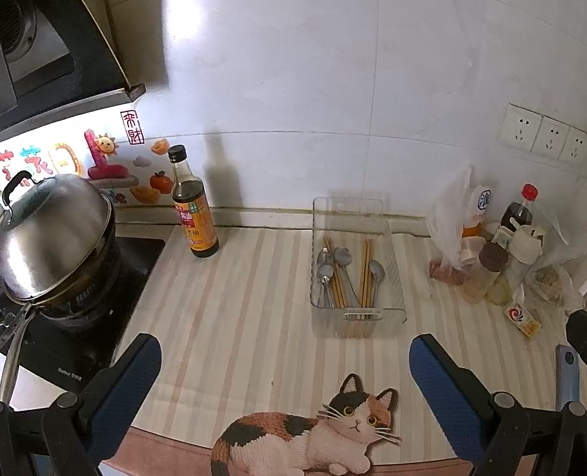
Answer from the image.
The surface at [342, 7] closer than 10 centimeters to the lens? No.
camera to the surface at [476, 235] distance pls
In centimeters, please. About 53.2 centimeters.
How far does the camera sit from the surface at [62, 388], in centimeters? It's roughly 38.3 centimeters from the lens.
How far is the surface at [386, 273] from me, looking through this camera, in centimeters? Roughly 57.3 centimeters.
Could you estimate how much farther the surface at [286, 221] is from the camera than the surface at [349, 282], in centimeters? My estimate is 10.0 centimeters.
